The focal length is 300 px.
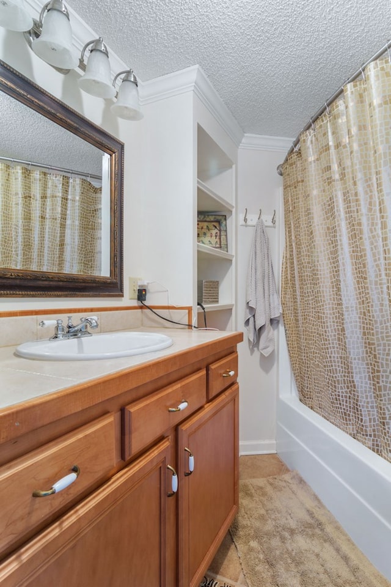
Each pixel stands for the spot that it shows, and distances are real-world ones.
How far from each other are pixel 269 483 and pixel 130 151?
2053 millimetres

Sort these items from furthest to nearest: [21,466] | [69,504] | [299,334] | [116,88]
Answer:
[299,334], [116,88], [69,504], [21,466]

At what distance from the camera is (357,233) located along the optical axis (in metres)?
1.39

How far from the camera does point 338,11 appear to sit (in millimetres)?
1262

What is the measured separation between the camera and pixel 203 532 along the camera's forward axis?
1.02 meters

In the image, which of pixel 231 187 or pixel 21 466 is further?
pixel 231 187

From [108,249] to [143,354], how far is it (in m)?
0.79

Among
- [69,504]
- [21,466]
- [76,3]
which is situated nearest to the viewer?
[21,466]

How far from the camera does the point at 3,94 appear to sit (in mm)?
1022

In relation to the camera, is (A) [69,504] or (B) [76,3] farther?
(B) [76,3]

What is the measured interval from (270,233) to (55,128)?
5.08 ft

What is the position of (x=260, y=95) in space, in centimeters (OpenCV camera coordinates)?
(38, -116, 178)

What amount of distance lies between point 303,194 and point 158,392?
159cm

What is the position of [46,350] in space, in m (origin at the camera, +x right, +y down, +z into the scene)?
(-0.46, 0.17, 0.93)

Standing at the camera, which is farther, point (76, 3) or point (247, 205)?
point (247, 205)

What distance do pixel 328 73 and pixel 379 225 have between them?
0.97 meters

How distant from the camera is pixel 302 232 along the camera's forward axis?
1.89 meters

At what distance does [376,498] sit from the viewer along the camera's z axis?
1.24 metres

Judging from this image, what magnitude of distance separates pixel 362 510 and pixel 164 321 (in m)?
1.24

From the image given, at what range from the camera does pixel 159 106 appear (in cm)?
171

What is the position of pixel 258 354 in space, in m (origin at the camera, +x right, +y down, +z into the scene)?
(0.47, 0.46, 2.25)

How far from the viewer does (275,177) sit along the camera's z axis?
228 cm

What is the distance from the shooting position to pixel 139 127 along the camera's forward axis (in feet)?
5.67
